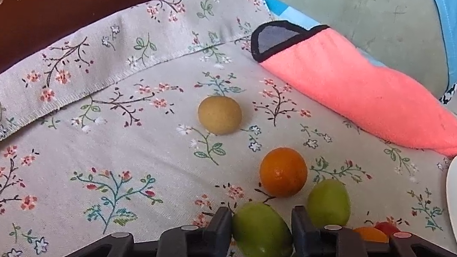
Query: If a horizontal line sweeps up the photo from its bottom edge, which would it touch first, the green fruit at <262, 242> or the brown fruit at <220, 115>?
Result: the green fruit
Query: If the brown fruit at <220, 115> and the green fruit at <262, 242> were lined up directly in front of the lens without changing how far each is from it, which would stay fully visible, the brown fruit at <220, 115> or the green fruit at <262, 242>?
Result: the green fruit
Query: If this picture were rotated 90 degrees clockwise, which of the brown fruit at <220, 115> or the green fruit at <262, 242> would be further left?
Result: the green fruit
